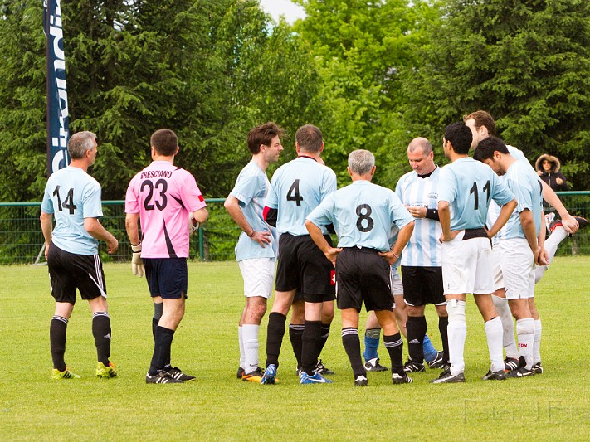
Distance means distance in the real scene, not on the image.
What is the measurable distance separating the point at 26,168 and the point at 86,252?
55.4 metres

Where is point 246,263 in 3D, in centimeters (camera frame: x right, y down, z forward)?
(-42, 36, 1661)

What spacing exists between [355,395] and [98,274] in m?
3.62

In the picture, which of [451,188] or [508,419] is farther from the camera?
[451,188]

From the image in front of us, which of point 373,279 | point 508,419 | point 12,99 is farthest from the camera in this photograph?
point 12,99

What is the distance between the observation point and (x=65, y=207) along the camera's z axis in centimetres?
1678

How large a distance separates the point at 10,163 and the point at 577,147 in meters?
22.2

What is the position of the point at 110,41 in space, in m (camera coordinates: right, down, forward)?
(-6.87, -6.69, 72.56)

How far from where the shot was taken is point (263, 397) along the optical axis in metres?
14.1

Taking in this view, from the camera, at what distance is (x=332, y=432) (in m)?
11.2

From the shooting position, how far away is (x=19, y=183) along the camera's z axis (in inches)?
3021

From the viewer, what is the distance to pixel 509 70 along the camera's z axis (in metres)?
76.3

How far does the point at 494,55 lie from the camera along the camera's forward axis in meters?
76.7

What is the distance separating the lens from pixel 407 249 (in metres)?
16.7

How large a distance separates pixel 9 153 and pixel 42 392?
61093mm

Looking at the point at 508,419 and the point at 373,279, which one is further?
the point at 373,279

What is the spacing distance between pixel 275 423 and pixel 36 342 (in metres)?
10.0

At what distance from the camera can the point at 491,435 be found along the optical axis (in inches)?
428

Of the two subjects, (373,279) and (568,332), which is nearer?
(373,279)

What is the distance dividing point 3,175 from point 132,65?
6958 mm

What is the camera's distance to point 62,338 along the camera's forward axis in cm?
1678

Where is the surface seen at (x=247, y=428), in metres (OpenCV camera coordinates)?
(-0.28, 1.24, 11.63)

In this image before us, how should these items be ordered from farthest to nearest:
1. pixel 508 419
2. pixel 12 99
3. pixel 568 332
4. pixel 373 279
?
pixel 12 99, pixel 568 332, pixel 373 279, pixel 508 419
